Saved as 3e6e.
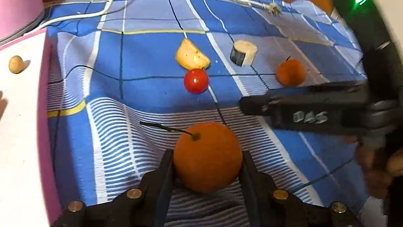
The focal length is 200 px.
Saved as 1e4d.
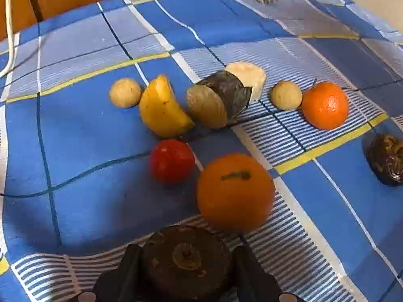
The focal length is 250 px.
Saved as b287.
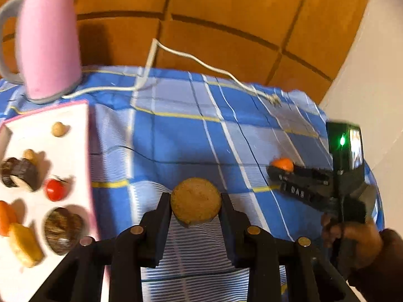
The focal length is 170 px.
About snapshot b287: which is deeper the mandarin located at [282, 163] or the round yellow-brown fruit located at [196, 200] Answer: the mandarin
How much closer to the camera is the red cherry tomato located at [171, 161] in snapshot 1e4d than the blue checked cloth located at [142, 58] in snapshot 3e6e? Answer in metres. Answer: 0.098m
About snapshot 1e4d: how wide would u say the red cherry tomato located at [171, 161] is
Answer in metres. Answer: 0.025m
